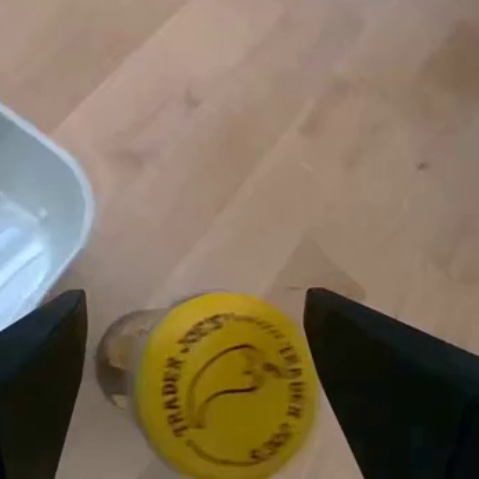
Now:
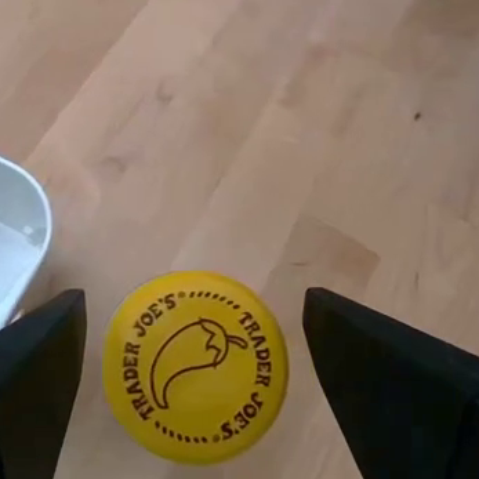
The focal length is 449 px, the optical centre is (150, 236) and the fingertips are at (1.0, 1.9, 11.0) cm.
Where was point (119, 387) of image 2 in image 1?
[156, 401]
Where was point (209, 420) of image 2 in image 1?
[239, 444]
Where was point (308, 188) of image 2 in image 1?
[313, 216]
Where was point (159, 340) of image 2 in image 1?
[202, 359]
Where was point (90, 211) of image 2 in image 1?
[102, 202]
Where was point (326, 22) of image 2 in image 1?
[352, 58]
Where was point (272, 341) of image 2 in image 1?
[308, 375]
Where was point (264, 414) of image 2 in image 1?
[290, 445]
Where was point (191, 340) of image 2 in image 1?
[231, 363]
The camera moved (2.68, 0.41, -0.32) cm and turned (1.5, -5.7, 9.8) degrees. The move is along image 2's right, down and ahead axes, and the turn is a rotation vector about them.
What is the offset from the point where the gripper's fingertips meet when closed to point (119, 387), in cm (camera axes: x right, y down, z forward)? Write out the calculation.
Same point in image 1: (156, 401)
Lens distortion: small
With the camera's turn undone = (156, 401) rotated by (-1.5, 5.7, -9.8) degrees = (231, 409)
Disparity in x = 231 - 119 = 112 px
Pixels from centre = 231 - 150 = 81 px
Depth = (focal length × move right - pixels from centre × move ahead) / disparity = (449 × 2.68 - 81 × (-0.32)) / 112 = (1203.32 - (-25.92)) / 112 = 1229.24 / 112 = 11.0 cm
Right of the camera = (x - centre x) × depth / focal length = (119 - 150) × 11.0 / 449 = -0.8 cm
Down from the camera = (y - centre y) × depth / focal length = (387 - 236) × 11.0 / 449 = 3.7 cm
From the fingertips = (right, down, depth) - fingertips = (-0.8, 3.7, 11.0) - (1.0, 1.9, 11.0) = (-1.8, 1.8, 0.0) cm
If I closed now, would that point be between the fingertips? maybe
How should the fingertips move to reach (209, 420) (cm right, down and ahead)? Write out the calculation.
Same point in image 1: (239, 444)
Lens distortion: small
With the camera's turn undone = (239, 444) rotated by (-1.5, 5.7, -9.8) degrees = (325, 442)
Disparity in x = 325 - 209 = 116 px
Pixels from centre = 325 - 150 = 175 px
Depth = (focal length × move right - pixels from centre × move ahead) / disparity = (449 × 2.68 - 175 × (-0.32)) / 116 = (1203.32 - (-56)) / 116 = 1259.32 / 116 = 10.9 cm
Right of the camera = (x - centre x) × depth / focal length = (209 - 150) × 10.9 / 449 = 1.4 cm
Down from the camera = (y - centre y) × depth / focal length = (420 - 236) × 10.9 / 449 = 4.5 cm
From the fingertips = (right, down, depth) - fingertips = (1.4, 4.5, 10.9) - (1.0, 1.9, 11.0) = (0.4, 2.6, -0.1) cm
If I closed now, would that point be between the fingertips? no
